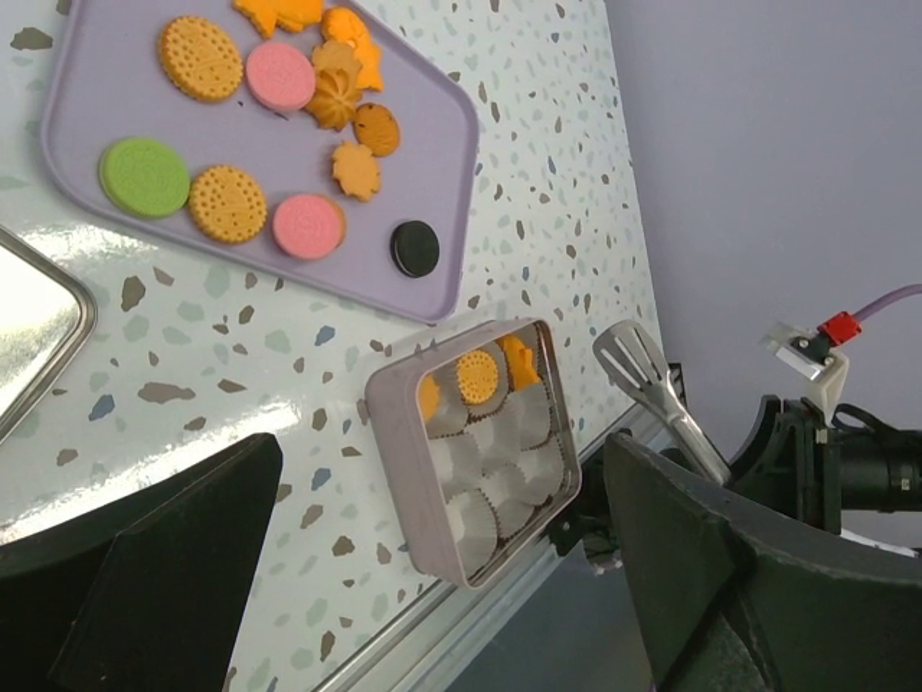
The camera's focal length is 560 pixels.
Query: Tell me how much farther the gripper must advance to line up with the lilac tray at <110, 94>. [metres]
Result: About 0.23 m along the axis.
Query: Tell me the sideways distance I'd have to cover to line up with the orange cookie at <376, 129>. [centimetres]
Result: That's 6 cm left.
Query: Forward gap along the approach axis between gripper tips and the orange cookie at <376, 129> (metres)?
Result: Roughly 0.34 m.
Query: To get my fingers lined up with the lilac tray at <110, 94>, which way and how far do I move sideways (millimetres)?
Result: About 190 mm left.
